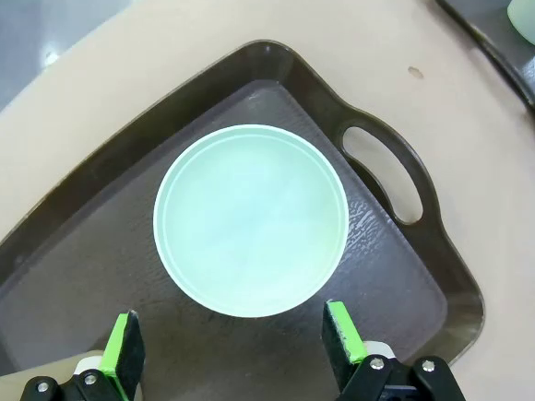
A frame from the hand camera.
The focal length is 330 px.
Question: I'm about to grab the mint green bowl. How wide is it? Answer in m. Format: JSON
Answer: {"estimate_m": 0.113}

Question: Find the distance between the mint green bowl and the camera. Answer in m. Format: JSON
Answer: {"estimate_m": 0.199}

